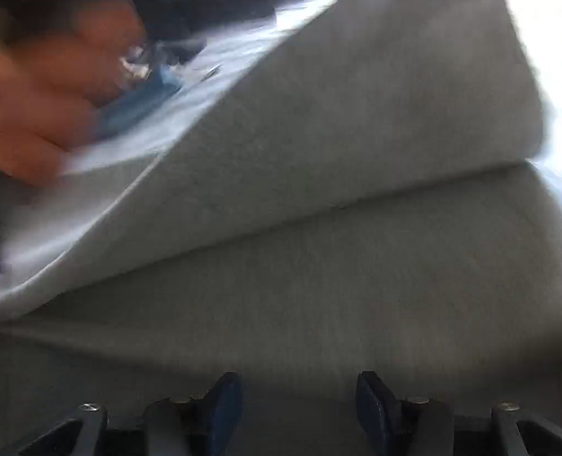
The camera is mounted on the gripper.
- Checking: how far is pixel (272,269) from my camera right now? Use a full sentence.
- Measured from the camera, pixel (272,269) is 198 millimetres away.
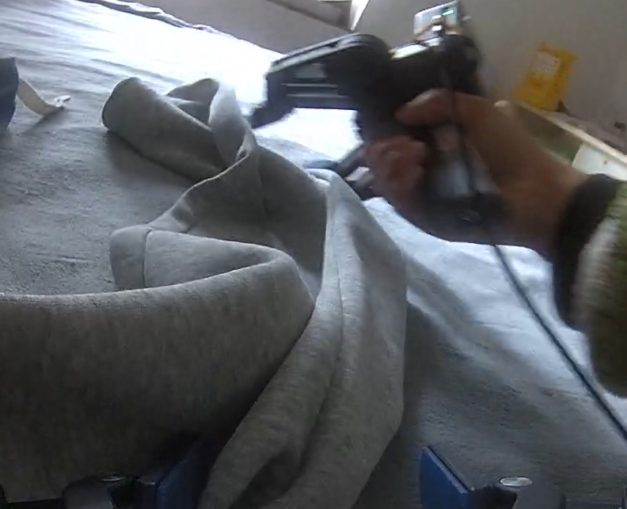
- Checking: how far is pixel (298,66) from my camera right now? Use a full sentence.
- Measured from the camera, pixel (298,66) is 381 millimetres away.
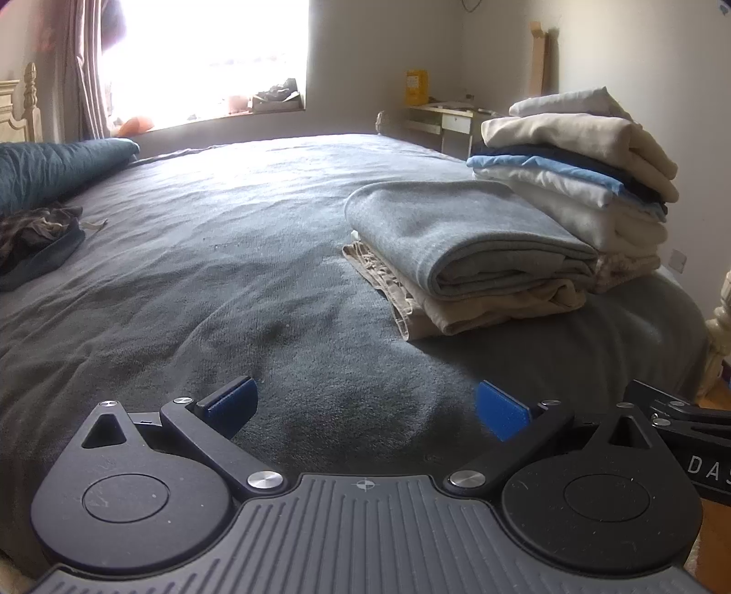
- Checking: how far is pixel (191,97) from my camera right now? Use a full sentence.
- Measured from the camera, pixel (191,97) is 2148 millimetres away.
